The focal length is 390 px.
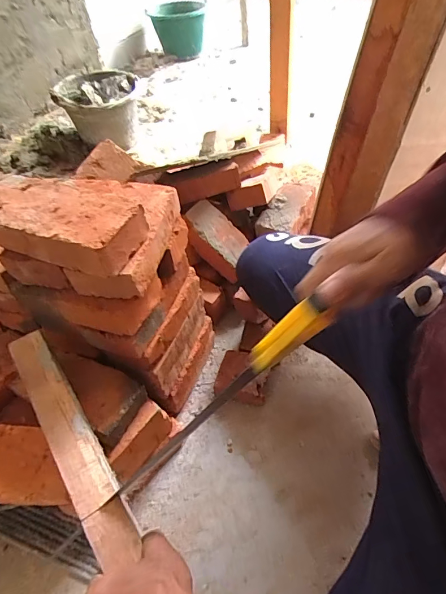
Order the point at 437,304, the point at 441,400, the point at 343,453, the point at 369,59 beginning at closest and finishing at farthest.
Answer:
the point at 441,400 < the point at 437,304 < the point at 369,59 < the point at 343,453

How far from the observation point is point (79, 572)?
1.799ft

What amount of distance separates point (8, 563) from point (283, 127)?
3.871 ft

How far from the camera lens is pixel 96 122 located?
41.93 inches

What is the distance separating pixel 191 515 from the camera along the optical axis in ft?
1.92

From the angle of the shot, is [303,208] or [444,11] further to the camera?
[303,208]

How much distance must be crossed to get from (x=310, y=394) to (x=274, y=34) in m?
0.91

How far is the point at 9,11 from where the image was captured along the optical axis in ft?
3.44

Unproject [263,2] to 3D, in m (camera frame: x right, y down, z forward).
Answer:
(0.220, -1.566, 1.998)

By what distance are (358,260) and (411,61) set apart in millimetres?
337

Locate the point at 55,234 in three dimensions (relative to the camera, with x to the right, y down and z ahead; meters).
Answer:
(-0.160, -0.063, 0.397)

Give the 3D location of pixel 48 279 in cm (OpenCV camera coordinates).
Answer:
(-19.3, -2.1, 46.2)

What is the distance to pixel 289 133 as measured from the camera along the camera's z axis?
120.2cm

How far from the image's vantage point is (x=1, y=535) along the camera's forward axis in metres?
0.59

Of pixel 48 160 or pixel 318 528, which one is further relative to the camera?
pixel 48 160

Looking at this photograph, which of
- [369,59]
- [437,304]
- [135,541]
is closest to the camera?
[135,541]

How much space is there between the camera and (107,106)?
1.05 meters

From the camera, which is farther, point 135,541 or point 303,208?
point 303,208

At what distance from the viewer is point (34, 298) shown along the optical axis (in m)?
0.48

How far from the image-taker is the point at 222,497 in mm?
596

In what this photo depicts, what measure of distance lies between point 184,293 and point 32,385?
213mm

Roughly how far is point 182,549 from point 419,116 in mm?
669

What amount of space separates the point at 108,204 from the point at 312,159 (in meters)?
1.12
